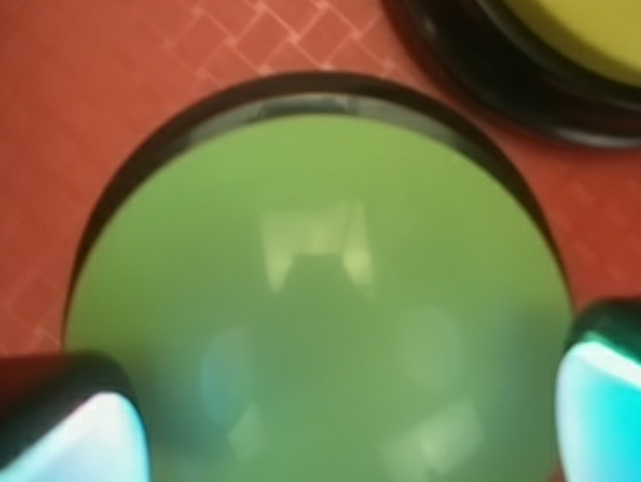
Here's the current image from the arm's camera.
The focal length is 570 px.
Tell me the distance from the viewpoint to point (x=330, y=200).

around 7.5 centimeters

does point (x=119, y=57) sit closer to the lens than point (x=499, y=200) does
Reply YES or NO.

NO

Give me the depth of point (x=203, y=338).

around 7.7 centimeters

